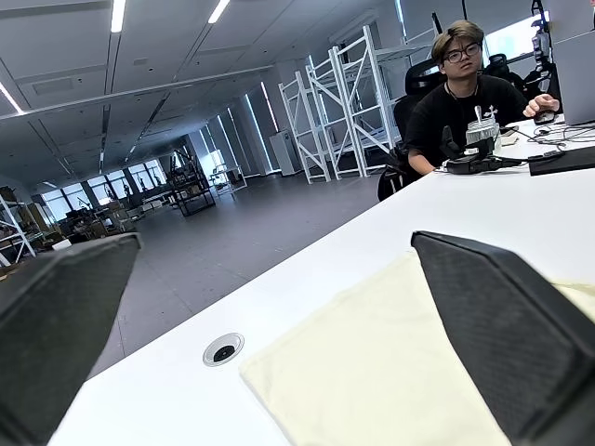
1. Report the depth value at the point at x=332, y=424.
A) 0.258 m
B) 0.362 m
A)
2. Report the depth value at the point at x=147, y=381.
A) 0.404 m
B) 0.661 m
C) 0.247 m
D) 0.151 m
A)
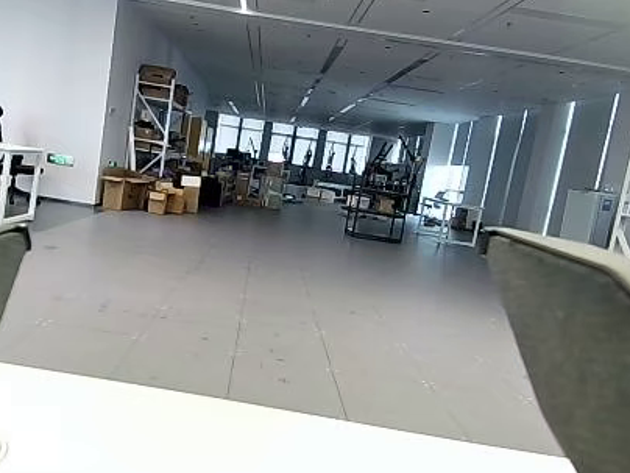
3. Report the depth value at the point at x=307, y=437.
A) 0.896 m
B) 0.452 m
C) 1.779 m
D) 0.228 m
B)
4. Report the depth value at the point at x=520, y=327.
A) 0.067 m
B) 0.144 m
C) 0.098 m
C)
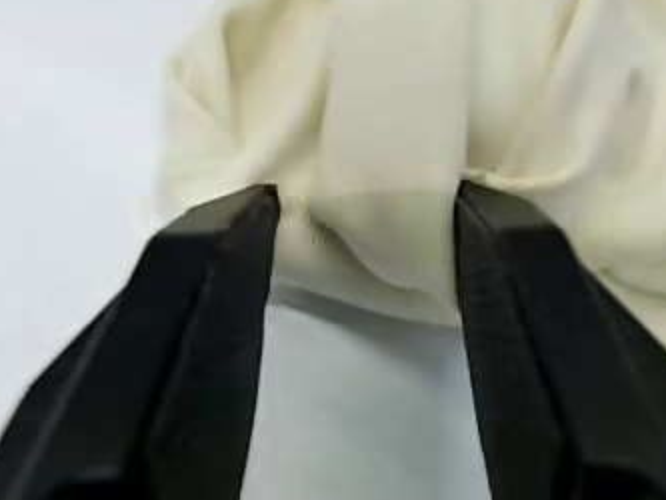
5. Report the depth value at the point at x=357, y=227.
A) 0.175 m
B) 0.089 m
B)
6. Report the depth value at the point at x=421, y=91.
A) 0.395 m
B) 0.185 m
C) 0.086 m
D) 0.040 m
C)
